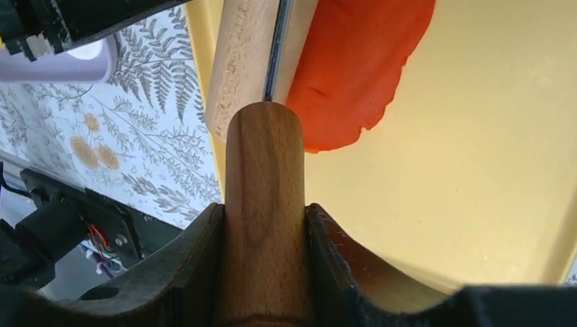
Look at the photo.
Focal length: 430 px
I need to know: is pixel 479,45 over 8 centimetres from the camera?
Yes.
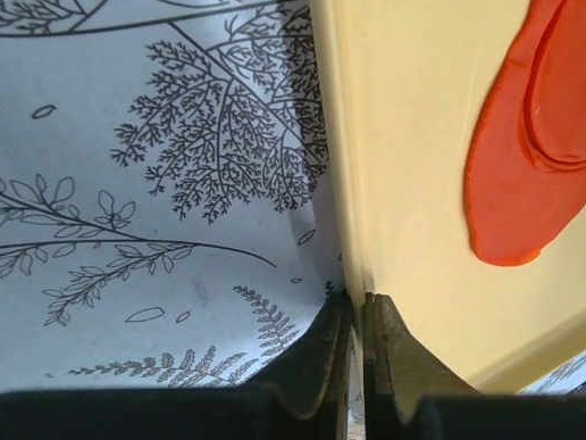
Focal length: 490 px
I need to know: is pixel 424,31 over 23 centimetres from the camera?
No.
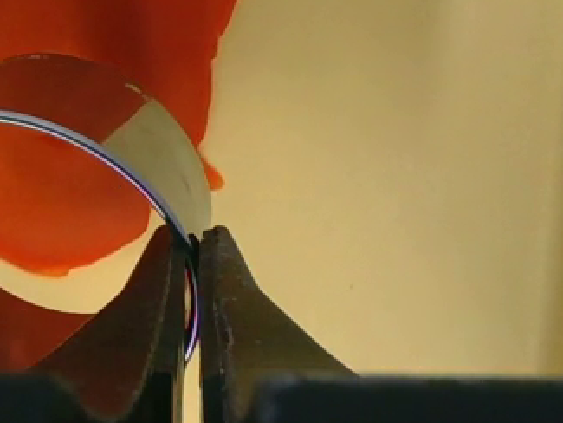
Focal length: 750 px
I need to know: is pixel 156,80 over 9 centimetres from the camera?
Yes.
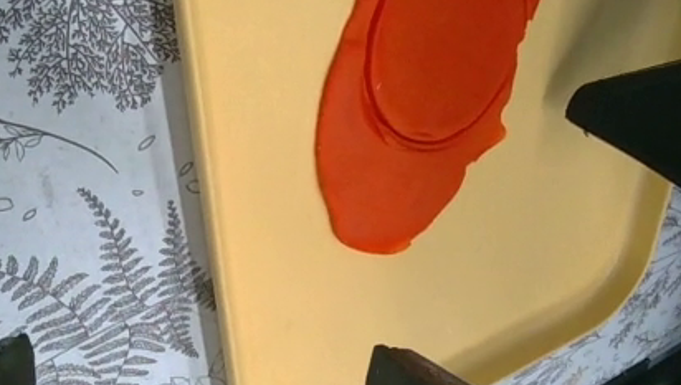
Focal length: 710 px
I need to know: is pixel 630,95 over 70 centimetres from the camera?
No.
